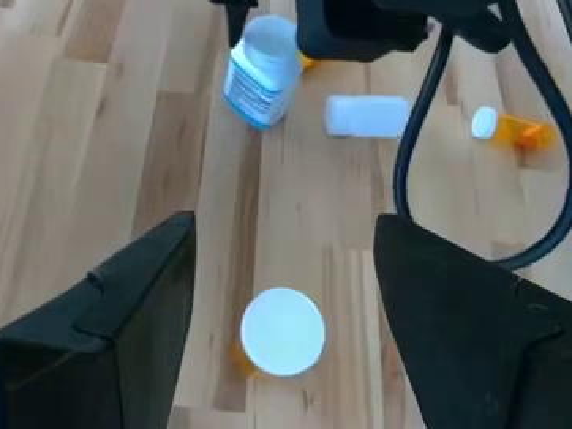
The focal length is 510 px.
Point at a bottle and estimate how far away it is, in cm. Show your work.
Location: (264, 68)
Edge pixels: (231, 53), (296, 86)
Size in pixels = √((296 - 231)² + (86 - 53)²) = 73 px
Real size ≈ 5.3 cm
Distance = focal length · real size / size in pixels = 510 · 5.3 / 73 = 37.0 cm
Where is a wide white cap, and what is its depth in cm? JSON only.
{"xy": [485, 119], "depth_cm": 43.5}
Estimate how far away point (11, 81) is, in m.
0.403
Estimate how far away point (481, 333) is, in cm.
6.7
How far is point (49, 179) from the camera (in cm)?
36.7
